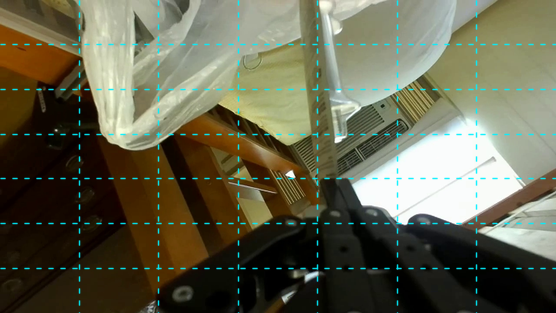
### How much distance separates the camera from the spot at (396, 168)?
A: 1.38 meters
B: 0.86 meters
A

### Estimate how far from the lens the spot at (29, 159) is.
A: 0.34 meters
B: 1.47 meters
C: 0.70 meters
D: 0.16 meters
B

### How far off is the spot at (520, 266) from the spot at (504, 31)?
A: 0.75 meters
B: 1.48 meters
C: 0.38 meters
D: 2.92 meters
B

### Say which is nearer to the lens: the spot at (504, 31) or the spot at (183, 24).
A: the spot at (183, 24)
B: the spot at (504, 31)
A

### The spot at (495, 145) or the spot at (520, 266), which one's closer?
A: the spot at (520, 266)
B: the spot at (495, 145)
A

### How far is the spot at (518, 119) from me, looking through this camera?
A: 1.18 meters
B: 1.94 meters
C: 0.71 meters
A

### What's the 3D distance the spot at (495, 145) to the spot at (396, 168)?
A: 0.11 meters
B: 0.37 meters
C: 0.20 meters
B

